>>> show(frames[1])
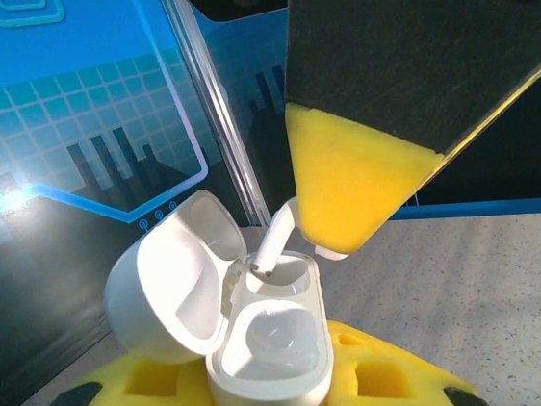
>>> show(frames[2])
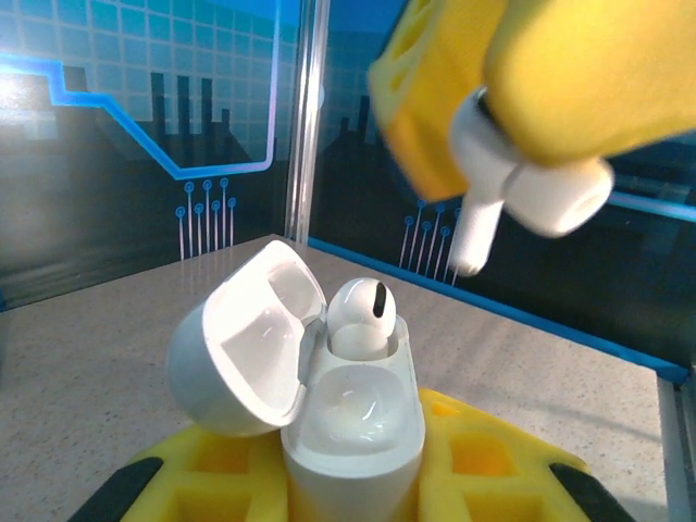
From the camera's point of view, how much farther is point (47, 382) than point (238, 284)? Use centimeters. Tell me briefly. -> It's 34.6 centimeters farther away.
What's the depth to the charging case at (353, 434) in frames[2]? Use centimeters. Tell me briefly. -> Somewhere near 5.9 centimeters.
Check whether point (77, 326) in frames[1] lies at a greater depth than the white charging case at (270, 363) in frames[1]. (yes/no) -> Yes.
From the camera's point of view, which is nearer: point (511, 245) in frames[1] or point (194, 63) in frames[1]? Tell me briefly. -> That would be point (511, 245) in frames[1].
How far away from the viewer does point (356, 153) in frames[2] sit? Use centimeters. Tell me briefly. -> Roughly 83.4 centimeters.
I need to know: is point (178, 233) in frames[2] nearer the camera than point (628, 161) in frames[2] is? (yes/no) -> No.
